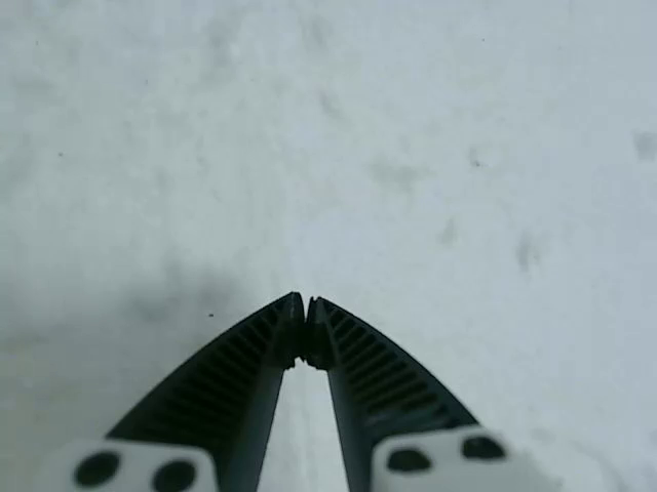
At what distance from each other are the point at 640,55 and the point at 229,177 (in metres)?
0.181

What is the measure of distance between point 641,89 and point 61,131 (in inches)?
8.41

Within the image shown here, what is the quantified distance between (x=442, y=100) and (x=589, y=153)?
6.4cm

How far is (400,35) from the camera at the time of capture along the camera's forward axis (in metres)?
0.159

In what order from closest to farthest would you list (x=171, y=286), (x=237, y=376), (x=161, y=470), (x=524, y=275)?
(x=161, y=470), (x=237, y=376), (x=171, y=286), (x=524, y=275)

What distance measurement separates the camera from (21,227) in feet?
0.382

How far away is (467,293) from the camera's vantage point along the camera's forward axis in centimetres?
15.3

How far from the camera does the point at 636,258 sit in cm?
17.8

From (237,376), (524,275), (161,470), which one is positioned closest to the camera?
(161,470)

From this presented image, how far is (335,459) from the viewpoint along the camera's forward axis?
133mm

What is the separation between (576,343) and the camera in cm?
16.4

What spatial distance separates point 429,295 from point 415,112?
2.41 inches

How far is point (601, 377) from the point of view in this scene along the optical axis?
165mm

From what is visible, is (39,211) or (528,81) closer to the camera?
(39,211)

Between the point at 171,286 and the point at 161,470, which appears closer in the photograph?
the point at 161,470

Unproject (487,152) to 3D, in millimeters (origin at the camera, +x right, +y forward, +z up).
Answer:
(58, 163, 30)

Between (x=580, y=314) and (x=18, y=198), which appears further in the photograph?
(x=580, y=314)

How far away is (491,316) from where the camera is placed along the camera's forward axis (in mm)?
155

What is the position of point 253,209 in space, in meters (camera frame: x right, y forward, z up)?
(-0.020, 0.135, 0.008)

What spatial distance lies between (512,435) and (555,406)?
0.020 metres

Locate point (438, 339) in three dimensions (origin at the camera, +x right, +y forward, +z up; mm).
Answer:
(37, 148, -32)

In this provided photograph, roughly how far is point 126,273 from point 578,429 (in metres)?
0.154

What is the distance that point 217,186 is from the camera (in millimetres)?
133
